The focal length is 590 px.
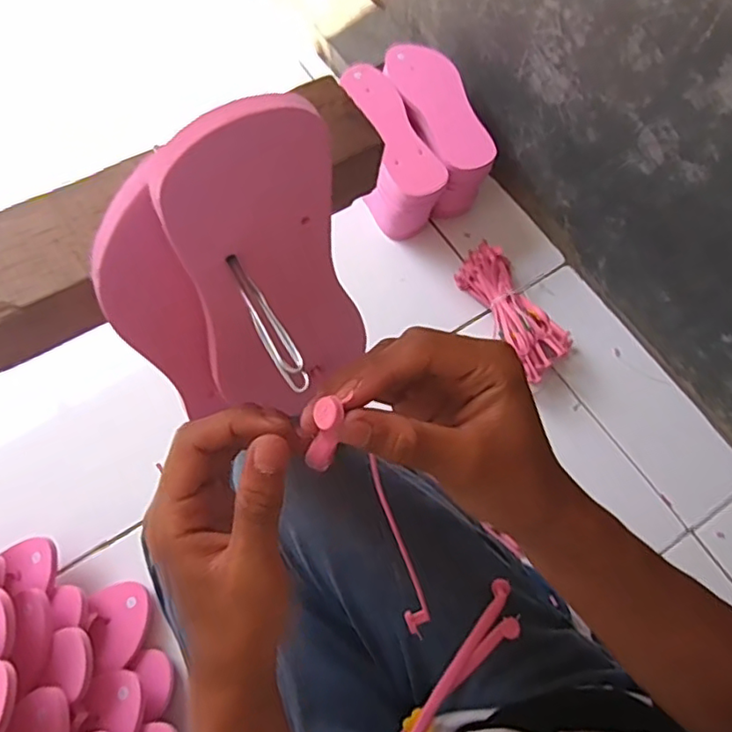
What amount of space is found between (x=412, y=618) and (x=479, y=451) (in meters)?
0.17

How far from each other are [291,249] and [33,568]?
607mm

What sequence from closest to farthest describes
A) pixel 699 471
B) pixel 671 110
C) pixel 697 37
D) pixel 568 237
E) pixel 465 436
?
1. pixel 465 436
2. pixel 697 37
3. pixel 671 110
4. pixel 699 471
5. pixel 568 237

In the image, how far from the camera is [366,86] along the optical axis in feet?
2.76

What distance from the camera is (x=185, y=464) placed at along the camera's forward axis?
10.27 inches

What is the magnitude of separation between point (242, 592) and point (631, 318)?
76.1cm

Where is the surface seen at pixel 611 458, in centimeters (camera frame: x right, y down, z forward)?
(33.2, 12.5, 80.9)

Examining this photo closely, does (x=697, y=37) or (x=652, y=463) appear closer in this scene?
(x=697, y=37)

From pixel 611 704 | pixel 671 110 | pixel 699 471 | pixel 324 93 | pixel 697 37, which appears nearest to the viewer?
pixel 324 93

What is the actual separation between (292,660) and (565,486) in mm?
285

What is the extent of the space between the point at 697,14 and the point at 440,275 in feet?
1.42

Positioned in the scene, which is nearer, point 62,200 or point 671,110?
point 62,200

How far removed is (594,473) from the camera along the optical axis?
2.634 ft

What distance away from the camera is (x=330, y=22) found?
1028 mm

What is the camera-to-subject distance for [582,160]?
791 millimetres

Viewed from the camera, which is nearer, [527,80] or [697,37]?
[697,37]

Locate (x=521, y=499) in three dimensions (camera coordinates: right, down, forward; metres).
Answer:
(0.070, 0.060, 0.270)

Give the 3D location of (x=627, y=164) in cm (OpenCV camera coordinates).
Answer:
(32.4, -24.9, 73.0)

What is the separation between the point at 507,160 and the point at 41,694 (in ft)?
2.96

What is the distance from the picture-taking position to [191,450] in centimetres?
26.1

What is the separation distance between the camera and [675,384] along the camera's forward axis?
2.756ft

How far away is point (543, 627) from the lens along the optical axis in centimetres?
47.3

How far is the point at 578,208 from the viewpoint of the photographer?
2.771 ft
